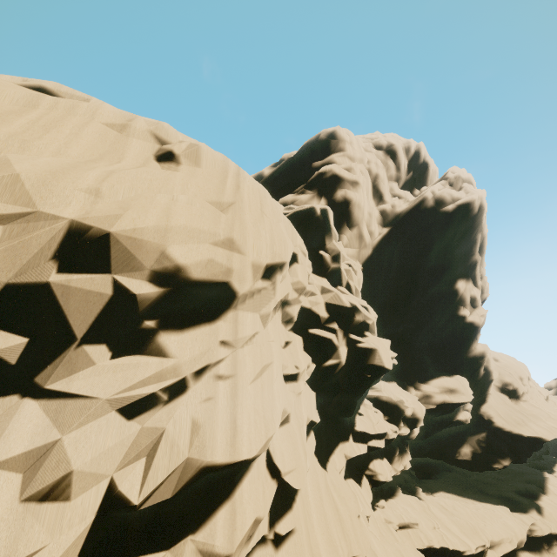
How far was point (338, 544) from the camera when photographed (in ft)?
31.3

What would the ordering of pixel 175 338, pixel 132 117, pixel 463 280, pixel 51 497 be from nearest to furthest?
pixel 51 497 → pixel 175 338 → pixel 132 117 → pixel 463 280

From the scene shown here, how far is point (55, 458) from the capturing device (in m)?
4.07

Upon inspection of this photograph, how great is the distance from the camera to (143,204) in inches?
223

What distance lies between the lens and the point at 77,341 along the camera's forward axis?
15.5ft

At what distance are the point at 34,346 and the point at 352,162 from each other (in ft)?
87.7

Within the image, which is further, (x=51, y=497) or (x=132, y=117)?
(x=132, y=117)

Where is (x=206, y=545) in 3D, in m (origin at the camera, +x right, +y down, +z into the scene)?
(-1.40, 5.21, 5.44)

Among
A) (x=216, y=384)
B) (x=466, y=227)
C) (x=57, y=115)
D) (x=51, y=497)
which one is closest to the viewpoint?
(x=51, y=497)

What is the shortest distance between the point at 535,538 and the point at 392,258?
87.2 ft

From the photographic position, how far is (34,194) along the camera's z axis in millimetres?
4781

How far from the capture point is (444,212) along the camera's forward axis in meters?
27.0

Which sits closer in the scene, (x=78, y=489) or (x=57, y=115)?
(x=78, y=489)

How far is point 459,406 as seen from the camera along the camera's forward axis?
87.3 ft

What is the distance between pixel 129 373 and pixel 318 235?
13.3 metres

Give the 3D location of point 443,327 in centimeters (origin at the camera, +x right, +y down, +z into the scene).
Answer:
(1795, 535, 3031)

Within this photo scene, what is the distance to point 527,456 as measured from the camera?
2766 cm

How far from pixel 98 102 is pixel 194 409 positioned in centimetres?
1001

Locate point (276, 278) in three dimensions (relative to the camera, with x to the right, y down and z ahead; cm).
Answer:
(-7, 1, 902)

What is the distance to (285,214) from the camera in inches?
632

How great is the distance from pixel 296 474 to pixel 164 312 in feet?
20.9

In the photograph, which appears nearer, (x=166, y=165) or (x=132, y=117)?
(x=166, y=165)

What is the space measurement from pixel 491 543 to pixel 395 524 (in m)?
9.65
